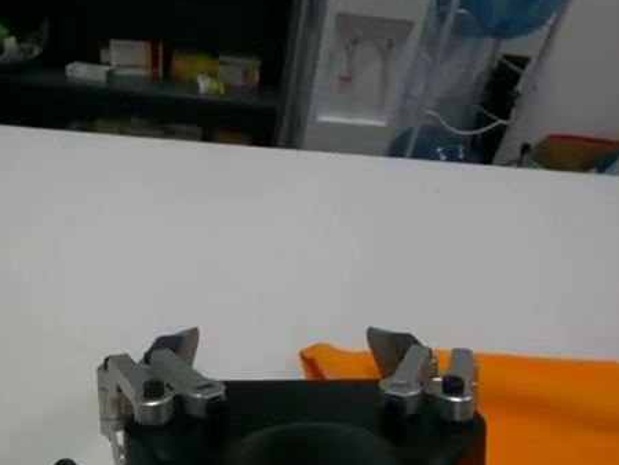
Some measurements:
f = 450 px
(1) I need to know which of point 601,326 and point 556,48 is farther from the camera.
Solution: point 556,48
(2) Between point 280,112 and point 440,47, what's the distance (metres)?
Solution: about 0.55 m
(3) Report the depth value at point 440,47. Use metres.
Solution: about 1.49 m
